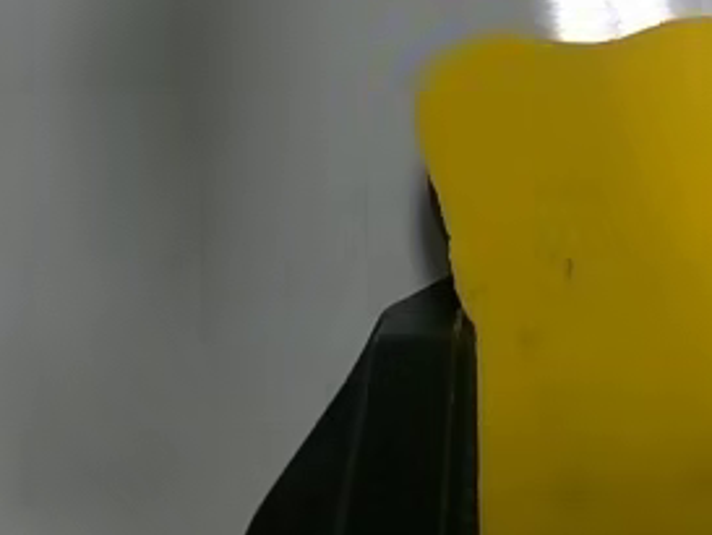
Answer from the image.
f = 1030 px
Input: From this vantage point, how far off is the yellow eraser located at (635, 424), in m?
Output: Approx. 0.08 m
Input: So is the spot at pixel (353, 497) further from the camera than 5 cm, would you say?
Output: Yes
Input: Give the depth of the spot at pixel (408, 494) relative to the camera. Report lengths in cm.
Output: Approx. 7 cm
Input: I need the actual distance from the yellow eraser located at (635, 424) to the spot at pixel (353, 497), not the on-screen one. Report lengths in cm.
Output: Approx. 2 cm
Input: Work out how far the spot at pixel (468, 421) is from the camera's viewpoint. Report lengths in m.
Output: Approx. 0.07 m
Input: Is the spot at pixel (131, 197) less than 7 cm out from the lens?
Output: No
